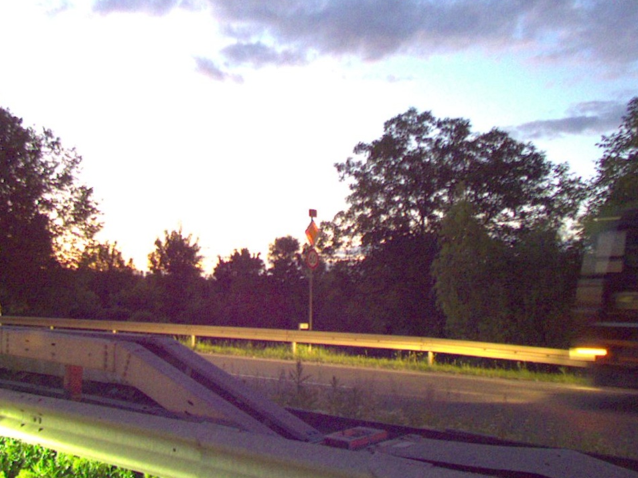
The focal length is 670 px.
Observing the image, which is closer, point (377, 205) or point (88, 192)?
point (88, 192)

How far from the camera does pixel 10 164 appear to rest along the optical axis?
33508 millimetres

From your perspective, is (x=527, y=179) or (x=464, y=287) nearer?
(x=464, y=287)

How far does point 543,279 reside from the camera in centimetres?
1881

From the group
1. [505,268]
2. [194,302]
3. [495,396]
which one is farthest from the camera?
[194,302]

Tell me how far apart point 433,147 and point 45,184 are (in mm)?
19993

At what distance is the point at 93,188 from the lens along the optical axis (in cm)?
3810

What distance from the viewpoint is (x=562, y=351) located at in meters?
17.7

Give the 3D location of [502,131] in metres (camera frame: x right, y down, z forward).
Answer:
(8.98, -5.15, 35.04)

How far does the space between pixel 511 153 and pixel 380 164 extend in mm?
6992

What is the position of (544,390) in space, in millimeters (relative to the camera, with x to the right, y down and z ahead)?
(4088, 2711, 12763)

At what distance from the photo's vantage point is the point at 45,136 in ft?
114

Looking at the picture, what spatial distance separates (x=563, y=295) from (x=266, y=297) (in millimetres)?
23863

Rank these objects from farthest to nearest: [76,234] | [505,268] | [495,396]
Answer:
[76,234] > [505,268] > [495,396]

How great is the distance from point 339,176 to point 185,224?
1246cm

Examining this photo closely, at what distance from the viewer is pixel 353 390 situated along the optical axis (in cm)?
1157

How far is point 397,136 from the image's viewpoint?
1360 inches

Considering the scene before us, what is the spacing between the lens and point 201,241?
41739 millimetres

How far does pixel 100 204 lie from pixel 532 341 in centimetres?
2542

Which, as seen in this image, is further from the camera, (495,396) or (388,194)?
(388,194)

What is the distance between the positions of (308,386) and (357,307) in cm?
2598

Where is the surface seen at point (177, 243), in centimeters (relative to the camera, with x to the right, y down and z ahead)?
(-891, 28, 4126)

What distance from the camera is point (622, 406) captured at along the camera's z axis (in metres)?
10.7
